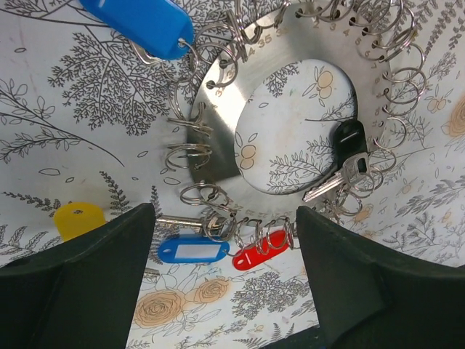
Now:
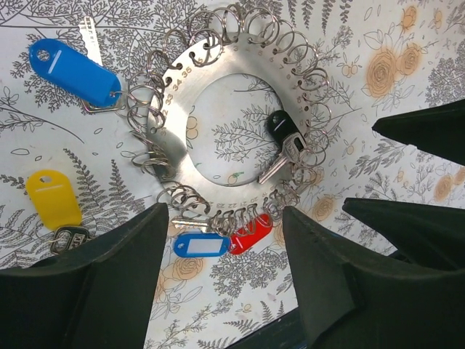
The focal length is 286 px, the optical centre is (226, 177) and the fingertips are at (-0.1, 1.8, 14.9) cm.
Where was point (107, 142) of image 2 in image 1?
[150, 167]
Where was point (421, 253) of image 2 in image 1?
out of view
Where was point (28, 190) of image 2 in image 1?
[56, 217]
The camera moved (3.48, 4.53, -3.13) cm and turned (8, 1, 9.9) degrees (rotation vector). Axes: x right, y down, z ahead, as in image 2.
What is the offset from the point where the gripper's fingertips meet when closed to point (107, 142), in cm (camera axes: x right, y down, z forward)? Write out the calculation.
Match in image 1: (150, 167)
Lens distortion: small
Corrected for the turn = (150, 167) rotated by (-8, -1, -9.9) degrees = (147, 221)
Disparity in y = 221 - 142 = 79 px
Pixels from centre = 221 - 177 = 44 px
Depth = (focal length × move down - pixels from centre × move ahead) / disparity = (286 × 4.53 - 44 × (-3.13)) / 79 = (1295.58 - (-137.72)) / 79 = 1433.3 / 79 = 18.1 cm
Right of the camera = (x - centre x) × depth / focal length = (107 - 226) × 18.1 / 286 = -7.5 cm
Down from the camera = (y - centre y) × depth / focal length = (142 - 177) × 18.1 / 286 = -2.2 cm
From the fingertips = (right, down, depth) - fingertips = (-7.5, -2.2, 18.1) - (-0.1, 1.8, 14.9) = (-7.4, -4.0, 3.2) cm
Would the fingertips close on that exact spot? no
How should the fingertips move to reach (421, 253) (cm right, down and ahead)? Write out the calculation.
Match in image 1: out of view, so can't triangulate
Estimated depth ≈ 15.7 cm
Right of the camera ≈ 10.9 cm
Down from the camera ≈ 4.2 cm
From the fingertips = (right, down, depth) - fingertips = (10.9, 4.2, 15.7) - (-0.1, 1.8, 14.9) = (11.0, 2.4, 0.8) cm
Would the fingertips close on that exact spot? no
